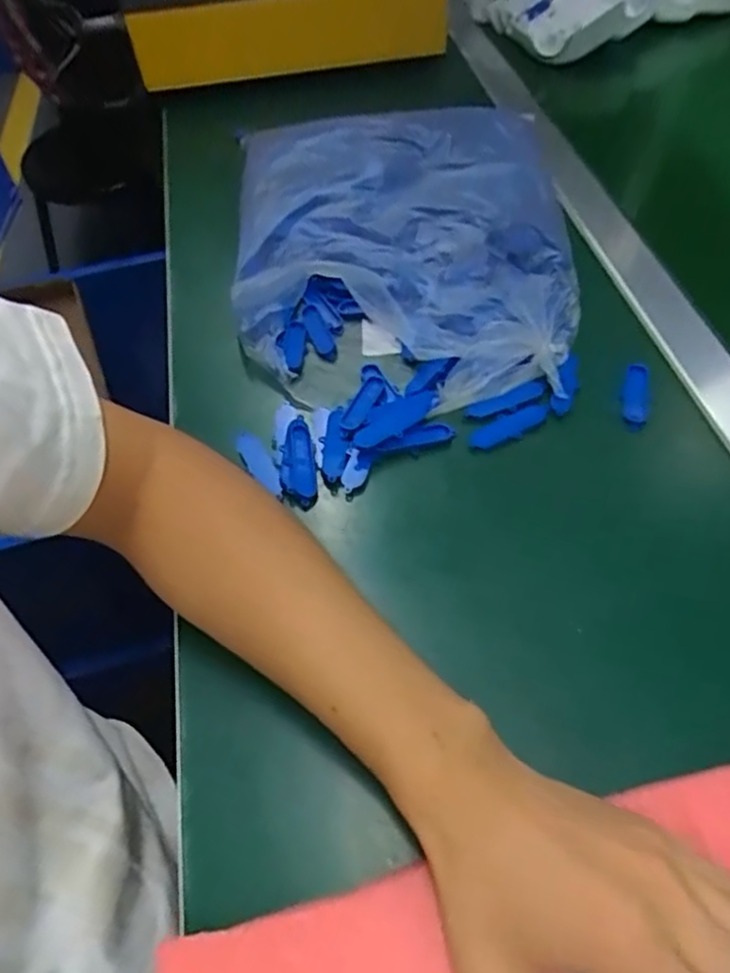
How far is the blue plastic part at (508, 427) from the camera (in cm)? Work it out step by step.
Opposite edges: (468, 442), (547, 412)
Physical span: about 5.5 cm
Span in pixels = sqrt((547 - 468)^2 + (442 - 412)^2) = 85 px
Focal length: about 670 px
Distance from the camera = focal length * physical span / span in pixels = 670 * 5.5 / 85 = 43.4 cm
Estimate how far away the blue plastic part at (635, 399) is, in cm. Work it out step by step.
Opposite edges: (635, 363), (635, 427)
Physical span: about 4.3 cm
Span in pixels = 427 - 363 = 64 px
Distance from the camera = focal length * physical span / span in pixels = 670 * 4.3 / 64 = 45.0 cm
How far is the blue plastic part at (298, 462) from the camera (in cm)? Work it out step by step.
Opposite edges: (296, 417), (303, 508)
Physical span: about 5.8 cm
Span in pixels = sqrt((303 - 296)^2 + (508 - 417)^2) = 91 px
Distance from the camera = focal length * physical span / span in pixels = 670 * 5.8 / 91 = 42.7 cm
